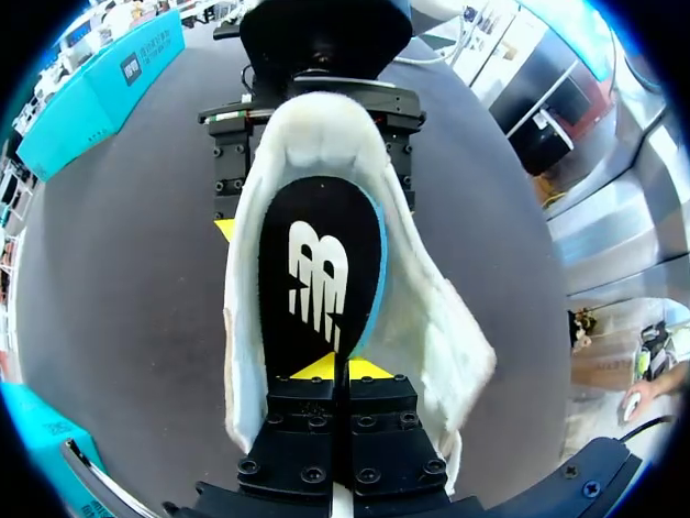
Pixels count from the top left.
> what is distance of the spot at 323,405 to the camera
70 mm.
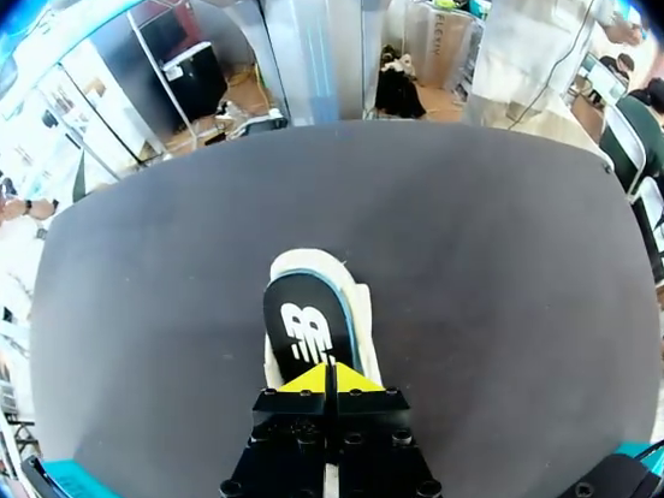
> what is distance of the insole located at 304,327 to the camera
167 mm.
